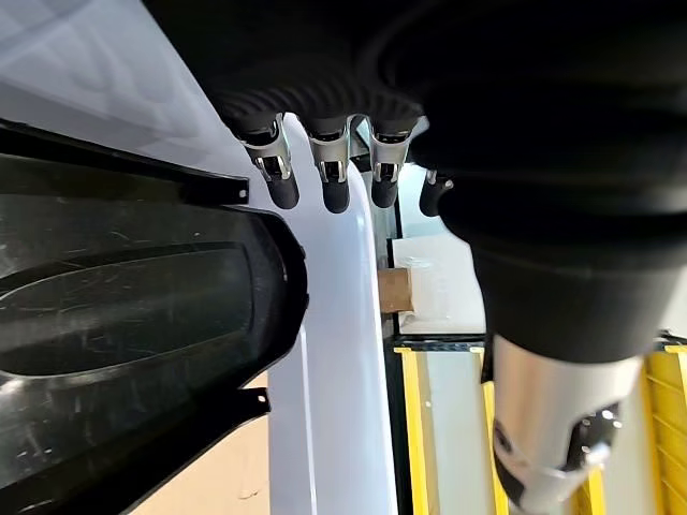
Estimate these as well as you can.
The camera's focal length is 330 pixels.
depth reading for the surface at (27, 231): 4.7 in
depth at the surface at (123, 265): 5.9 in
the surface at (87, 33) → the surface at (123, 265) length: 4.0 in
